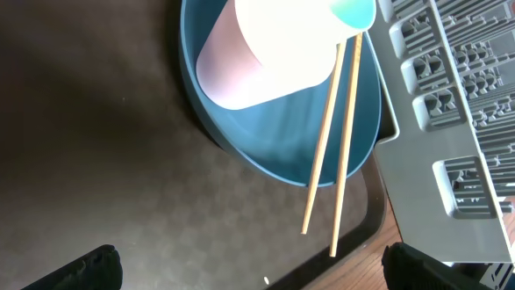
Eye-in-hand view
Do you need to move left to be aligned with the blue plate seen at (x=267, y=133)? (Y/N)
N
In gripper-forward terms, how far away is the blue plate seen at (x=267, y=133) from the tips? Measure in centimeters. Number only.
16.6
